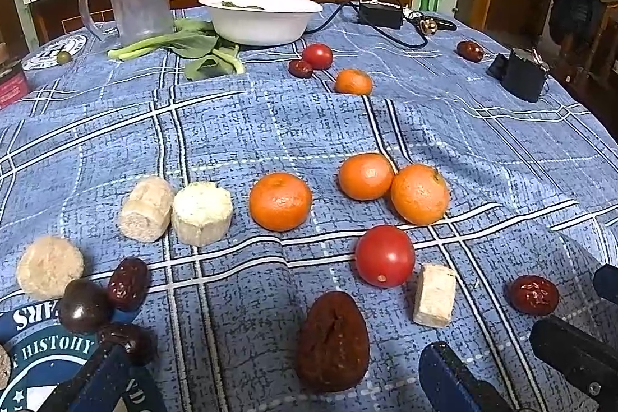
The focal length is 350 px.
**Suppose one were moved onto the camera's line of sight to the other, both keeping their distances. Which of the red tomato @ (383, 255) or the red jar would do the blocking?**
the red tomato

**If the camera were pointing due south, would the red tomato @ (383, 255) be west or east of the red jar?**
west

**Drag the pale chunk horizontally toward the nearest side edge of the frame. Which of its sides is at the back, right or left?**
left

**Rotate the picture 90 degrees clockwise. Does the red jar end up below or above the pale chunk?**
above

**Using a depth slice that isolates whichever of the red jar and the red tomato @ (383, 255) is nearer, would the slice exclude the red tomato @ (383, 255)?**
no

